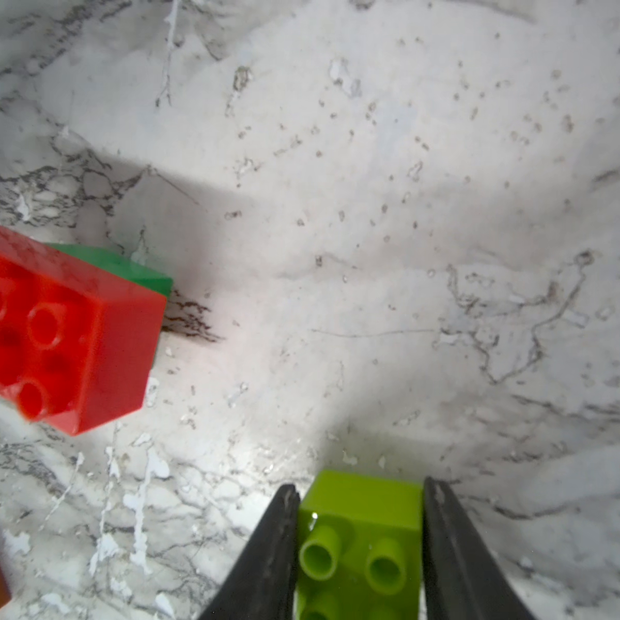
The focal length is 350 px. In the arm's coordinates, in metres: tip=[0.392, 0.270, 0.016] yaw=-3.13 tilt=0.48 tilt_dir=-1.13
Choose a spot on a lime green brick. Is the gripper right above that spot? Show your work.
Lime green brick: pixel (359, 524)
Spot straight below the gripper: (356, 506)
Gap right in the picture ≈ 0.004 m
Gap up in the picture ≈ 0.005 m (as if seen from straight overhead; perspective puts the point's pixel below the landing spot)
Picture right, in the arm's axes = (cos(yaw), sin(yaw)) = (cos(-3.13), sin(-3.13)) = (-1.000, -0.012)
Picture up, in the arm's axes = (-sin(yaw), cos(yaw)) = (0.012, -1.000)
Move = gap right · picture right + gap up · picture up = 0.004 · (-1.000, -0.012) + 0.005 · (0.012, -1.000) = (-0.004, -0.005) m
New position = tip + move = (0.392, 0.270) + (-0.004, -0.005) = (0.388, 0.265) m
Length of the move = √((-0.004)² + (-0.005)²) = 0.006 m
Lined up (within 0.02 m)? 0.006 < 0.02, so yes
